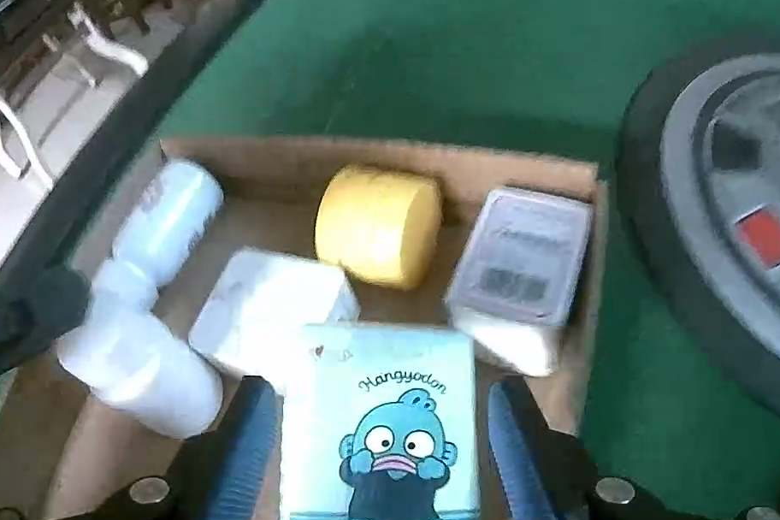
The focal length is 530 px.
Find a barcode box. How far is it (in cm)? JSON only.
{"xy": [522, 266], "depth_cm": 15.1}
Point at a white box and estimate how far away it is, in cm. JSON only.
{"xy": [273, 309], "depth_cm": 18.1}
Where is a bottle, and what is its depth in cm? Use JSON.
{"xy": [149, 373], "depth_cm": 16.1}
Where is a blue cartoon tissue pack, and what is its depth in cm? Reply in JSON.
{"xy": [380, 458], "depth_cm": 12.7}
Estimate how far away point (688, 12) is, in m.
0.248
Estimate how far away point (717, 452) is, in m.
0.137
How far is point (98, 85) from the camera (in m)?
1.949
